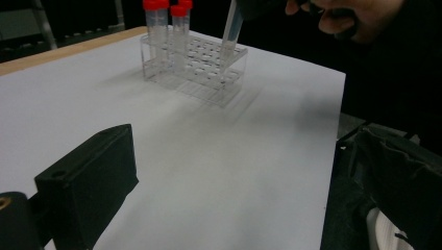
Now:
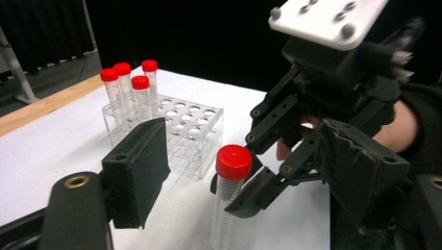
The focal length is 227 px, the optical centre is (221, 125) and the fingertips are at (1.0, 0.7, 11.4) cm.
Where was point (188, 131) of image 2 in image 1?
[215, 60]
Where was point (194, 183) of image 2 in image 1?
[215, 111]
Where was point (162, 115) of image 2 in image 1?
[192, 48]
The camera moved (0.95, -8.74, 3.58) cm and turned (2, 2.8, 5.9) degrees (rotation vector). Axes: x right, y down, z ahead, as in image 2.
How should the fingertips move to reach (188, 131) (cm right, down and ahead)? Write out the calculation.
In image 1: (215, 60)
Lens distortion: small
Without the rotation = (215, 60) rotated by (-2, -2.8, -5.9) degrees = (198, 70)
Shift in y = 70 − 131 = -61 px
Pixels from centre = 70 − 125 = -55 px
Depth = (focal length × move down − pixels from centre × move ahead) / shift = (227 × (-8.74) − (-55) × 3.58) / (-61) = (-1983.98 − (-196.9)) / (-61) = -1787.08 / (-61) = 29.3 cm
Right of the camera = (x − centre x) × depth / focal length = (188 − 221) × 29.3 / 227 = -4.3 cm
Down from the camera = (y − centre y) × depth / focal length = (131 − 125) × 29.3 / 227 = 0.8 cm
From the fingertips = (right, down, depth) − fingertips = (-4.3, 0.8, 29.3) − (1.0, 0.7, 11.4) = (-5.3, 0.1, 17.9) cm
Is that point where the fingertips would close? no
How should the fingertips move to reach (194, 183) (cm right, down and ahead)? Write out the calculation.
In image 1: (215, 111)
Lens distortion: small
Without the rotation = (215, 111) rotated by (-2, -2.8, -5.9) degrees = (203, 120)
Shift in y = 120 − 183 = -63 px
Pixels from centre = 120 − 125 = -5 px
Depth = (focal length × move down − pixels from centre × move ahead) / shift = (227 × (-8.74) − (-5) × 3.58) / (-63) = (-1983.98 − (-17.9)) / (-63) = -1966.08 / (-63) = 31.2 cm
Right of the camera = (x − centre x) × depth / focal length = (194 − 221) × 31.2 / 227 = -3.7 cm
Down from the camera = (y − centre y) × depth / focal length = (183 − 125) × 31.2 / 227 = 8.0 cm
From the fingertips = (right, down, depth) − fingertips = (-3.7, 8.0, 31.2) − (1.0, 0.7, 11.4) = (-4.7, 7.3, 19.8) cm
Is that point where the fingertips would close? no
